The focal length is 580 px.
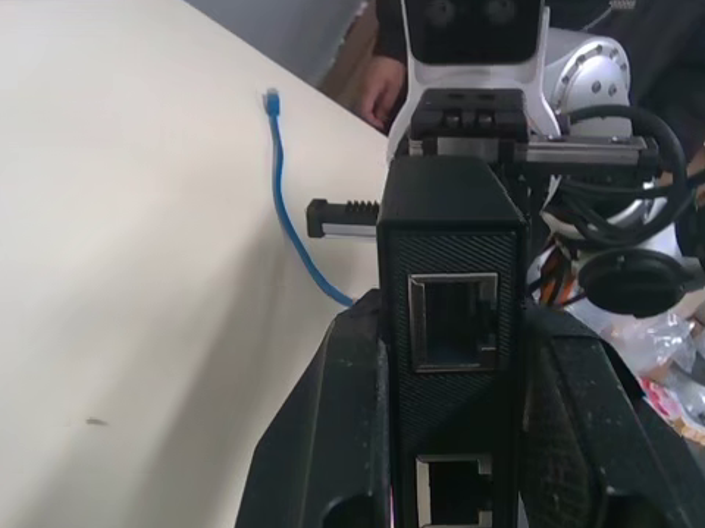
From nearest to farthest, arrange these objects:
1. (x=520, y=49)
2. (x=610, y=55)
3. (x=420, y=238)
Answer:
(x=420, y=238)
(x=520, y=49)
(x=610, y=55)

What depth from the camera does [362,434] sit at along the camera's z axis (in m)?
0.06

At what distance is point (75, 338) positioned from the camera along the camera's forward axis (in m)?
0.25

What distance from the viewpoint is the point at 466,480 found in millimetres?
83

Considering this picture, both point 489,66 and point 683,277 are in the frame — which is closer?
point 489,66

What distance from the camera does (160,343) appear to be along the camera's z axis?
27.0 centimetres

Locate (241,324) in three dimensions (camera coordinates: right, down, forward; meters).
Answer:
(-0.057, 0.032, 0.308)

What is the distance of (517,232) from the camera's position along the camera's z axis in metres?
0.08

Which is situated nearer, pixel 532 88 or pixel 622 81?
pixel 532 88

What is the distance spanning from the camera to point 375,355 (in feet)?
0.25

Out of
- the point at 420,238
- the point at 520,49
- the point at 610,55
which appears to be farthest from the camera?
the point at 610,55

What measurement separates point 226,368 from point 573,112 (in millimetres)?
209

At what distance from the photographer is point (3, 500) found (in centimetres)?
19.0

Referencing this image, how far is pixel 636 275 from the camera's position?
328 millimetres

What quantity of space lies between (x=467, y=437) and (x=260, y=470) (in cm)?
3.2

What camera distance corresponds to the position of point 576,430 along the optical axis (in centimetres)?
6.1

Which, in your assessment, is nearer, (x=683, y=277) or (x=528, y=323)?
(x=528, y=323)

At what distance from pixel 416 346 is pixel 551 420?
0.02 metres

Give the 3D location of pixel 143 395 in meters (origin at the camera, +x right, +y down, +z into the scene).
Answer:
(-0.086, 0.054, 0.245)

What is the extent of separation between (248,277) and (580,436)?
0.29 m

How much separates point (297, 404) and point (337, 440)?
0.034ft

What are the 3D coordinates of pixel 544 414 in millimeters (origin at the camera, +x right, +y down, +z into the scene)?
(24, 19, 71)
